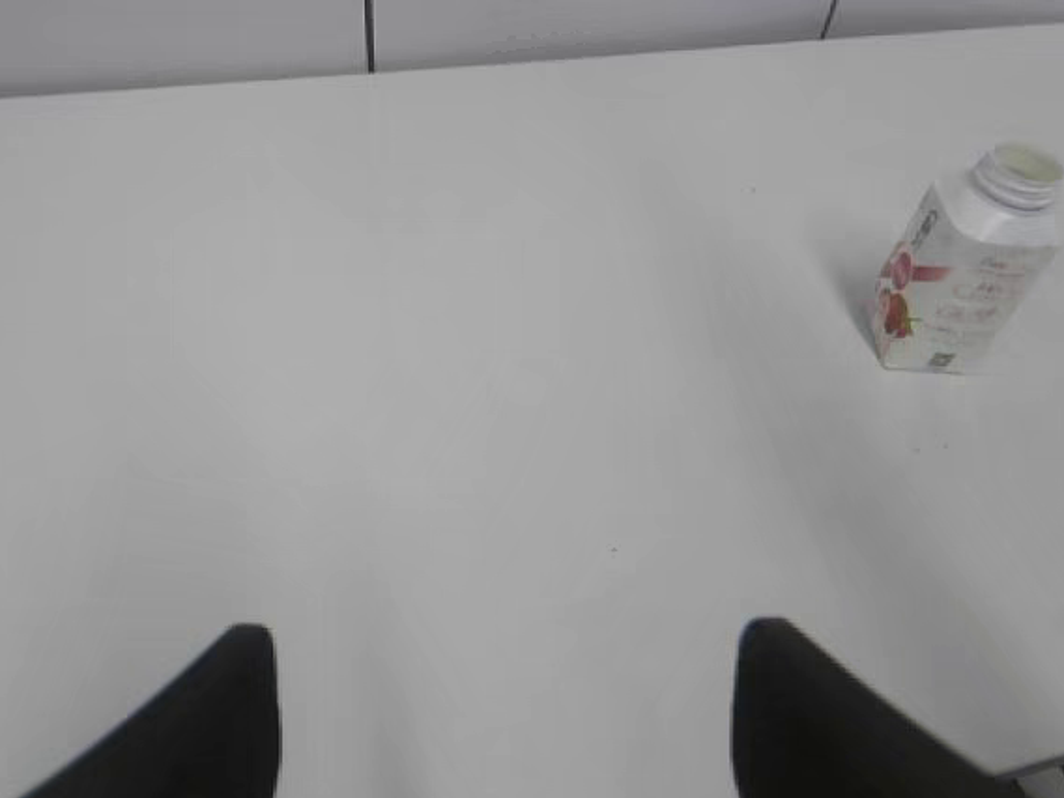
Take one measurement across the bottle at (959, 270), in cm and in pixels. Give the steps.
Real size ≈ 11.4 cm
Edges: (894, 369), (1040, 150)
Size in the image = √((1040 − 894)² + (369 − 150)²) = 263 px
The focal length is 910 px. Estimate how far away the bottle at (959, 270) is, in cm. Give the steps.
Depth = focal length × real size / size in the image = 910 × 11.4 / 263 = 39.4 cm
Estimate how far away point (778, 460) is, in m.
0.418
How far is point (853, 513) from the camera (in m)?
0.400
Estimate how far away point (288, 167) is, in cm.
54.7
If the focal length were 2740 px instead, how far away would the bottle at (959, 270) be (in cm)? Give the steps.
Depth = focal length × real size / size in the image = 2740 × 11.4 / 263 = 118.8 cm
